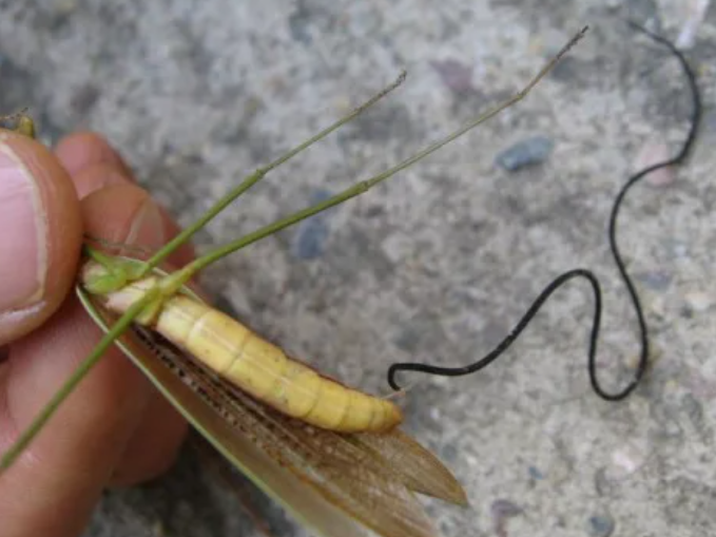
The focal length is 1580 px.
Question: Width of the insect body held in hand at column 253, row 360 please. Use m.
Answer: 0.006m

